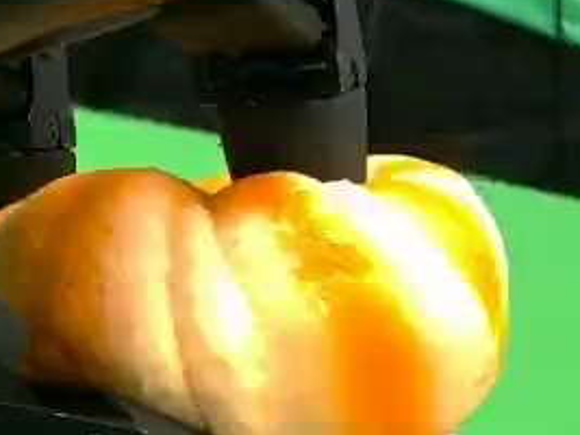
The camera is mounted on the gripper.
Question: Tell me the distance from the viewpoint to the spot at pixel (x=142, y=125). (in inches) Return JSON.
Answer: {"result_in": 19.0}

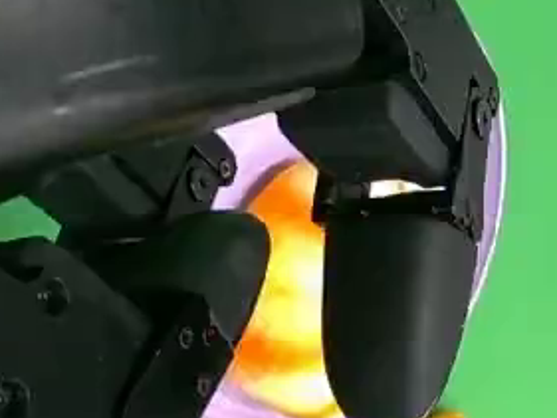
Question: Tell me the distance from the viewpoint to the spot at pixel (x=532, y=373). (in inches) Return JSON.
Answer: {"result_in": 20.2}

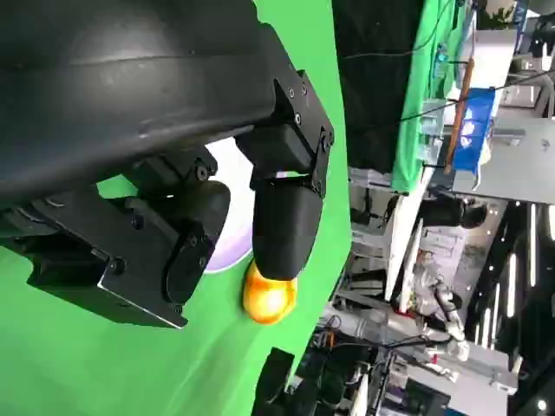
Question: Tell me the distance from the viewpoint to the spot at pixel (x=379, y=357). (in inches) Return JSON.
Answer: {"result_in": 121.7}

